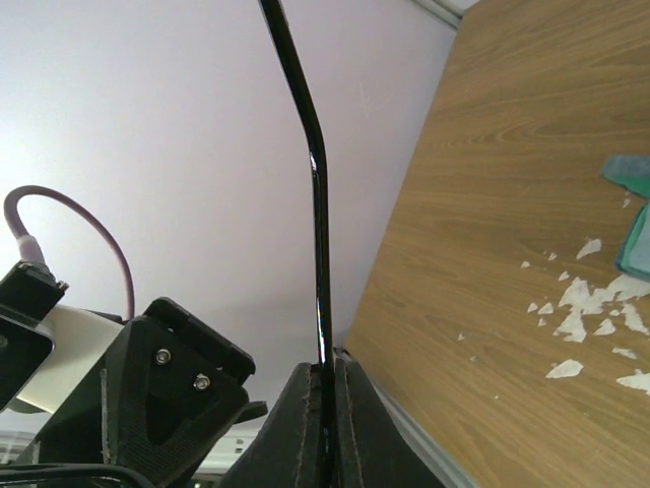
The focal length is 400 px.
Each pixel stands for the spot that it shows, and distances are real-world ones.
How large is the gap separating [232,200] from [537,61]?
1.720ft

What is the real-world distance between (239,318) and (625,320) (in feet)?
1.992

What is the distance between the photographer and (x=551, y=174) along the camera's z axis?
0.458m

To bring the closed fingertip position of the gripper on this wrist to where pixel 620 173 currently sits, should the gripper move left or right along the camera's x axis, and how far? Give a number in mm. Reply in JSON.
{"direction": "right", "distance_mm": 221}

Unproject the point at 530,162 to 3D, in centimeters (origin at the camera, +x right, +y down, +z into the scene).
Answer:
(25.5, -10.4, 49.4)

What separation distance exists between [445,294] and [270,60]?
500 millimetres

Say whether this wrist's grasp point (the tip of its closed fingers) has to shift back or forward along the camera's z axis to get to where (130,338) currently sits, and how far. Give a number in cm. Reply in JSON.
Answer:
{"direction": "forward", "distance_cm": 6.8}

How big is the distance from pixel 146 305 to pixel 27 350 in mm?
570

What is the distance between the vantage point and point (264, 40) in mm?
695

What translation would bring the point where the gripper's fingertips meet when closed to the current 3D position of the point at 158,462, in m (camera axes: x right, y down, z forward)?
(-0.053, 0.035, 0.028)

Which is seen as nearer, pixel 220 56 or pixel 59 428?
pixel 59 428

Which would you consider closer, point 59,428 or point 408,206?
point 59,428

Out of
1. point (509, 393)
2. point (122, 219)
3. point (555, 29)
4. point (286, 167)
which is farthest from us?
point (286, 167)

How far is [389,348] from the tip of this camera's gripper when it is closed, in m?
0.572

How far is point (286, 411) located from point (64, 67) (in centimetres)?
73.7

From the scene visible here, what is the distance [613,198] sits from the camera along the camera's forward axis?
0.382 m

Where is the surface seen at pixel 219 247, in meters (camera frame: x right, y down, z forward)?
(-0.196, 0.003, 0.730)

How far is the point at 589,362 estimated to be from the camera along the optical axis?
355 mm

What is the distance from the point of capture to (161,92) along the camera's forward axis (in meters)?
0.657

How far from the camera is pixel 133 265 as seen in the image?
2.260 feet

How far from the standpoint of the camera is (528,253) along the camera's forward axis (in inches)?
17.85

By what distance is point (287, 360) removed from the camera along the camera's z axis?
2.671 ft

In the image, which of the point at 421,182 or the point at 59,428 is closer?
the point at 59,428

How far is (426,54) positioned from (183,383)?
809 mm

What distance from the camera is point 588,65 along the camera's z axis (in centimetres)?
45.9

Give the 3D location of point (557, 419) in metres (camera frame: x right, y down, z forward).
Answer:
(0.214, 0.161, 0.365)

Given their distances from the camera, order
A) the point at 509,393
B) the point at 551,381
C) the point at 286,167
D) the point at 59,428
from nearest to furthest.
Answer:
the point at 59,428 < the point at 551,381 < the point at 509,393 < the point at 286,167
